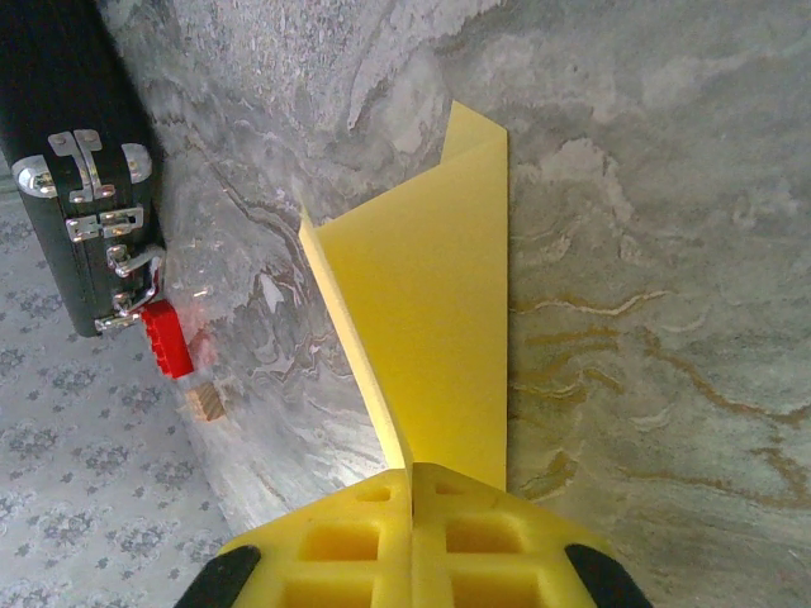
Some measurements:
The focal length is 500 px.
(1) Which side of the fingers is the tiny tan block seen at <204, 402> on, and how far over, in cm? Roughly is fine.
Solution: Just about 16 centimetres to the left.
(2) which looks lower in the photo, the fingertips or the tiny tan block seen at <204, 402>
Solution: The fingertips are lower in the photo.
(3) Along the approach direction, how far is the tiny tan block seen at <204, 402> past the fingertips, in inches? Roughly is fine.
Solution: About 10 inches.
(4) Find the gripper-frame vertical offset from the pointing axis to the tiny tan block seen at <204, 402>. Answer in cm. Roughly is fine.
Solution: Shift 17 centimetres down.
